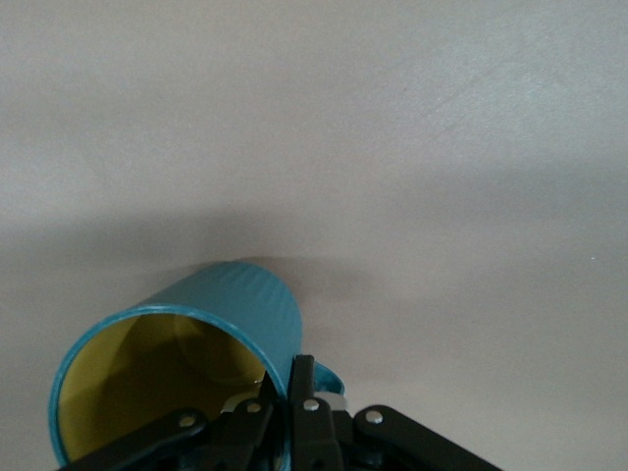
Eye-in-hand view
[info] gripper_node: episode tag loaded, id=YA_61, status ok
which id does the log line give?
YA_61
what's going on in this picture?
a black robotic gripper is holding the rim of a blue cup with a yellow inside, tipped on its side against a plain greyish background.
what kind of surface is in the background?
it's a plain, smooth, light grey surface.
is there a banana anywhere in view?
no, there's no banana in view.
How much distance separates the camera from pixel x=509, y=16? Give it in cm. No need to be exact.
It's 20 cm away.
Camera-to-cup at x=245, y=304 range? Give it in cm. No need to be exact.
It's about 15 cm away.
